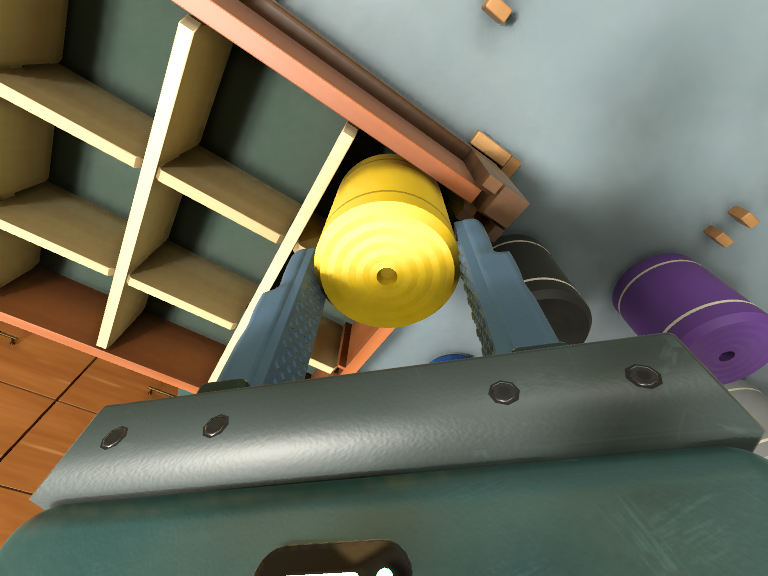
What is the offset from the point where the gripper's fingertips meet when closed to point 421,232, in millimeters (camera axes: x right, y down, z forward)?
(12, -6, -25)

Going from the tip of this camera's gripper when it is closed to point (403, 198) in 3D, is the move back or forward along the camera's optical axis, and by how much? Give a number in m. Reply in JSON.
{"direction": "back", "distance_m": 0.024}

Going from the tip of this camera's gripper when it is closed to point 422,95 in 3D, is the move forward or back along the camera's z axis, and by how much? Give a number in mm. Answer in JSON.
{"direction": "forward", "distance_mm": 45}

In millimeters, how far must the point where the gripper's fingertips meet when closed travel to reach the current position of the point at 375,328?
79

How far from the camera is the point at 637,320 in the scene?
0.774ft

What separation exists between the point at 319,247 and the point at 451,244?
0.159ft

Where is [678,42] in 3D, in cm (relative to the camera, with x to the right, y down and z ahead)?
(14.8, -12.3, 18.1)

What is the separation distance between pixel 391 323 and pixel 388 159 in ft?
0.252

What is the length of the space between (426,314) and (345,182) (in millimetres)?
72

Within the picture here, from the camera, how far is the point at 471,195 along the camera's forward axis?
16.9 centimetres

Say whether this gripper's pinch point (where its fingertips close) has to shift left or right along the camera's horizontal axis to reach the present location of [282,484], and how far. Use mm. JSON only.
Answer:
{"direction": "left", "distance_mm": 17}

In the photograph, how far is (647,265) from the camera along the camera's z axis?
0.794ft

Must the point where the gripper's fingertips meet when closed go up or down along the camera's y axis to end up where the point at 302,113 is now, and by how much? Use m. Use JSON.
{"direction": "up", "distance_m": 0.078}

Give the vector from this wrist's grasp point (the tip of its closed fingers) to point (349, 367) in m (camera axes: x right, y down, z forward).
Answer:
(-0.024, 0.065, 0.083)

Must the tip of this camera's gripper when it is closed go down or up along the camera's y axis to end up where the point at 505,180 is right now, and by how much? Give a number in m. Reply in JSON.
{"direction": "up", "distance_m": 0.039}

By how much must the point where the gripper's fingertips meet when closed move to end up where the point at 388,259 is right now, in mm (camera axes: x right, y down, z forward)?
(0, 3, -18)

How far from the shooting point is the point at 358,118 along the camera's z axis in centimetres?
15.1

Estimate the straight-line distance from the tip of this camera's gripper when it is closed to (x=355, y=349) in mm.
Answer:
102

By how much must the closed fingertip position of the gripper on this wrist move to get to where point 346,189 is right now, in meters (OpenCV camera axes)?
(-0.017, -0.028, 0.001)

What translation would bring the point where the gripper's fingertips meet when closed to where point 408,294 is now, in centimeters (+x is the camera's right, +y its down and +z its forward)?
(0.8, 1.6, -0.9)
